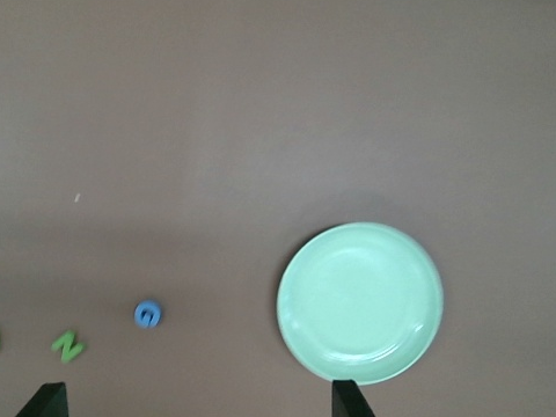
### how far r the fingers from the pale green plate at 359,301
A: 67 centimeters
B: 103 centimeters
C: 43 centimeters
D: 160 centimeters
C

